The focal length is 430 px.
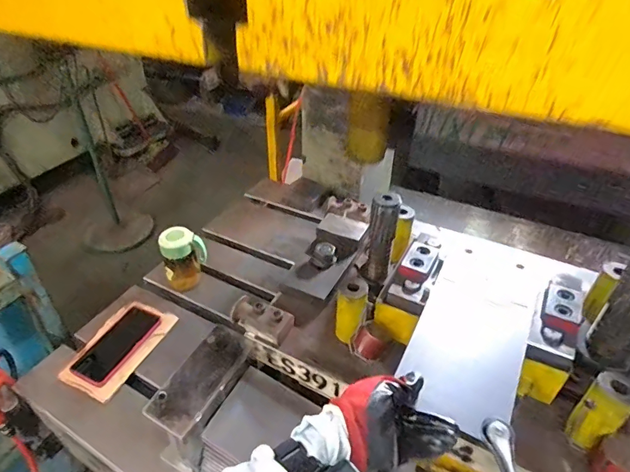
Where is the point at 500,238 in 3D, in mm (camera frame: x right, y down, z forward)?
(569, 9, 1378)

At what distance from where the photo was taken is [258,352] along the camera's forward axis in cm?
63.6

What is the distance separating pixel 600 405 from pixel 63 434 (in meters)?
0.74

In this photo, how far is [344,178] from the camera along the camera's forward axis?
1.17 m

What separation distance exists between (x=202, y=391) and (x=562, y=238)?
4.097 feet

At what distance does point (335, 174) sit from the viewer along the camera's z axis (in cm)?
116.9

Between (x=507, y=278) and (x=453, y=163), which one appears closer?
(x=453, y=163)

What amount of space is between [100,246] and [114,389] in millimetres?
2013

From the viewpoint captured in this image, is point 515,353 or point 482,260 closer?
point 515,353

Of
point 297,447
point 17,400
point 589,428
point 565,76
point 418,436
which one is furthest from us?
point 17,400

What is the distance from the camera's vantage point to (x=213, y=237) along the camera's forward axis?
104.2 cm

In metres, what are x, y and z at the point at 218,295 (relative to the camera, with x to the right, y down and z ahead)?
(-0.208, 0.128, 0.906)

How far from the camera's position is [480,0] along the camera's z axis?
0.17m

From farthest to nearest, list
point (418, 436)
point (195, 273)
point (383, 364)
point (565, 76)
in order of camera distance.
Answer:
point (195, 273) → point (383, 364) → point (418, 436) → point (565, 76)

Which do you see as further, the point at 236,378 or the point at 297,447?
the point at 236,378

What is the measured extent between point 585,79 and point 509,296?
47.6 centimetres

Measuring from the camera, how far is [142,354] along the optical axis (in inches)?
29.28

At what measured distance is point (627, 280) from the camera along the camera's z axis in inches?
19.73

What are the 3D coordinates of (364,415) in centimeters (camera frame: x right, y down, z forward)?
(4.5, 16.9, 40.7)

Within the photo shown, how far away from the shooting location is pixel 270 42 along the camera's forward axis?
216 mm

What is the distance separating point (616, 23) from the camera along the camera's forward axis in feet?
0.50

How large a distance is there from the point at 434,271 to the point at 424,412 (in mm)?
215

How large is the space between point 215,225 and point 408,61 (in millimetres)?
992
